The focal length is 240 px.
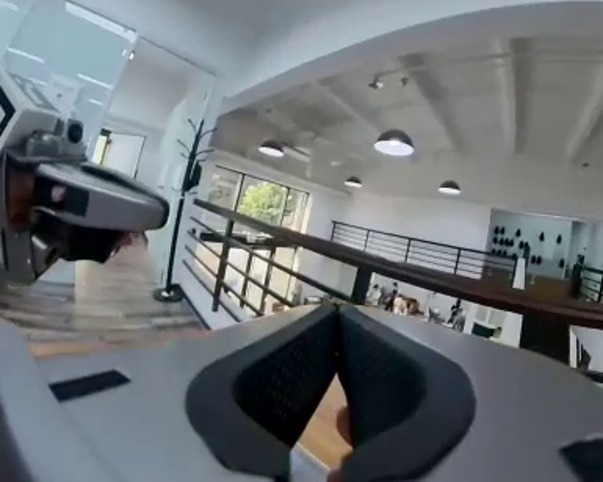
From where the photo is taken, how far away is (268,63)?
5.891 feet

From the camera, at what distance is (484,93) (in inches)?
104.92

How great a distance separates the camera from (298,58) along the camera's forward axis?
4.754 feet

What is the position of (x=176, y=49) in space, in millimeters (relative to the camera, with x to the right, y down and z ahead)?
(-1356, -1830, 1811)

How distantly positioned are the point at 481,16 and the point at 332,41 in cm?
94.8

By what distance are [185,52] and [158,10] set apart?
54.7 cm

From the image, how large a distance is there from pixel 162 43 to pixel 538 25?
9.647ft

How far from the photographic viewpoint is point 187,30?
70.68 inches

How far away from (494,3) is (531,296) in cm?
120.4

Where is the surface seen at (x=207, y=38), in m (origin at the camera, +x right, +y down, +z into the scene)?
(-1.117, -2.103, 1.947)

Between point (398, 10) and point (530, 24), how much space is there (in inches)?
27.87

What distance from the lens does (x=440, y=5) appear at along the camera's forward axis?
663mm

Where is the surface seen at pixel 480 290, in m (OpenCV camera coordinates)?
(0.583, 0.191, 0.666)

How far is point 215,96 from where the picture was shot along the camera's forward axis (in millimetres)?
2198

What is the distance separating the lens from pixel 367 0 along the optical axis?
1.012 m

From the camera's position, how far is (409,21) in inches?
31.30

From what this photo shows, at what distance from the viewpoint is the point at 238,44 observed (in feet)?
7.094
